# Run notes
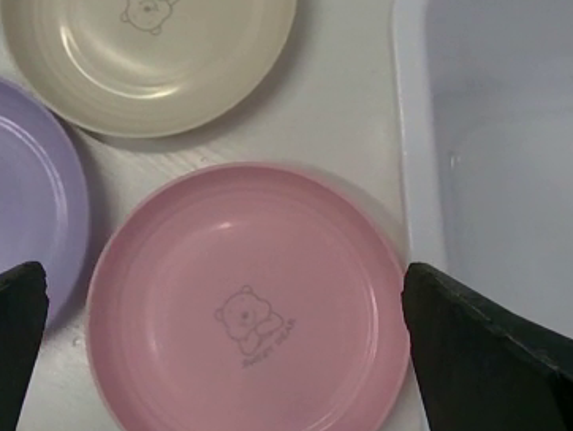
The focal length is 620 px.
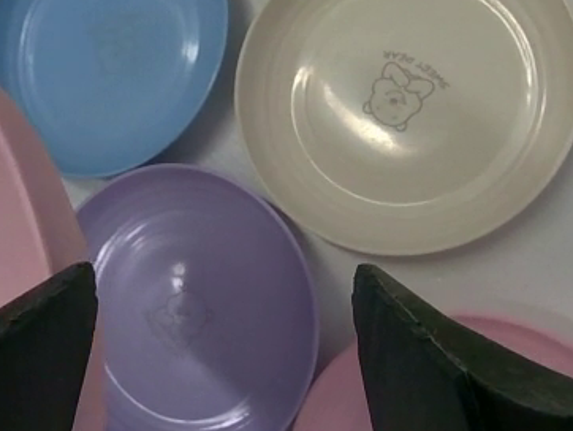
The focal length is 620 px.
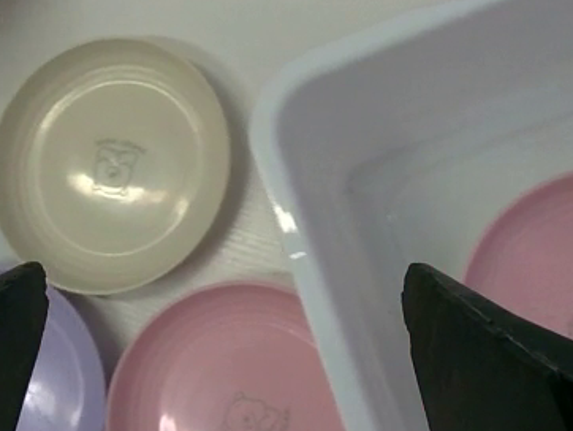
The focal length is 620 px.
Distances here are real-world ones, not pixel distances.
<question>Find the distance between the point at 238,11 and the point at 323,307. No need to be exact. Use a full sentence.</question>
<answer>The distance separating the point at 238,11 and the point at 323,307 is roughly 11 inches.</answer>
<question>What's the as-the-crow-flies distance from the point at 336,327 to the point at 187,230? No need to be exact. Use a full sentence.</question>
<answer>Measured in 3D, the distance from the point at 336,327 to the point at 187,230 is 8 inches.</answer>
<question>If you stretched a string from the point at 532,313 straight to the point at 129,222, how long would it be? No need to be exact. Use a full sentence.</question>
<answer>The point at 532,313 and the point at 129,222 sit about 12 inches from each other.</answer>
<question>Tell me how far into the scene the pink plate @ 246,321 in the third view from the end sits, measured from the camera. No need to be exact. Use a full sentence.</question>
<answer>The depth of the pink plate @ 246,321 in the third view from the end is 16 inches.</answer>
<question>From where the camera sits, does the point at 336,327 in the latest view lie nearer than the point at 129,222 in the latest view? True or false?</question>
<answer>True</answer>
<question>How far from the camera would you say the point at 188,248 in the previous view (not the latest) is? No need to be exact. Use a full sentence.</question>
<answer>Judging by eye, the point at 188,248 in the previous view (not the latest) is 16 inches from the camera.</answer>
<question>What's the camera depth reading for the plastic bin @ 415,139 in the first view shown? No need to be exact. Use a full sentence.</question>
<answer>Relative to the camera, the plastic bin @ 415,139 in the first view shown sits at a depth of 10 inches.</answer>
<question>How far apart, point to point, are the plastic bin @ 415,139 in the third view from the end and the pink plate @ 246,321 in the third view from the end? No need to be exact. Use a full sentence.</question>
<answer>Between the plastic bin @ 415,139 in the third view from the end and the pink plate @ 246,321 in the third view from the end, the distance is 7 inches.</answer>
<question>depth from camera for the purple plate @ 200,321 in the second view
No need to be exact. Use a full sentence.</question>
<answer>Seen from the camera, the purple plate @ 200,321 in the second view lies at a depth of 16 inches.</answer>
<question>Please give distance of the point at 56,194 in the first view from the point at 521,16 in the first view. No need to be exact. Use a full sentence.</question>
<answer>Going straight from the point at 56,194 in the first view to the point at 521,16 in the first view covers 12 inches.</answer>
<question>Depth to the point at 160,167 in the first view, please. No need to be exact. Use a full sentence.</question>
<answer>The distance between the camera and the point at 160,167 in the first view comes out to 16 inches.</answer>
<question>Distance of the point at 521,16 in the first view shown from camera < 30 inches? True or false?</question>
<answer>True</answer>
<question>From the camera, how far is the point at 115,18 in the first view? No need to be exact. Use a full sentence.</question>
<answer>Along the camera's viewing axis, the point at 115,18 in the first view is 16 inches out.</answer>
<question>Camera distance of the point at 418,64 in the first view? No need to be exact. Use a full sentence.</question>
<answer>The z-distance from the camera to the point at 418,64 in the first view is 11 inches.</answer>
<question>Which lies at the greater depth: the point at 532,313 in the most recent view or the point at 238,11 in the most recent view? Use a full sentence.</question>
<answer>When the point at 532,313 in the most recent view and the point at 238,11 in the most recent view are compared by camera distance, the farther is the point at 238,11 in the most recent view.</answer>
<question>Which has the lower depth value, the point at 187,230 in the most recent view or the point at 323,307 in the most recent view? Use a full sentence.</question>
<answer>For the point at 187,230 in the most recent view versus the point at 323,307 in the most recent view, closer to the camera is the point at 323,307 in the most recent view.</answer>
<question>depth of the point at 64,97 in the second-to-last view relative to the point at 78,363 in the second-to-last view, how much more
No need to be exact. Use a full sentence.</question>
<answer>The depth of the point at 64,97 in the second-to-last view minus the depth of the point at 78,363 in the second-to-last view comes out to 13 inches.</answer>
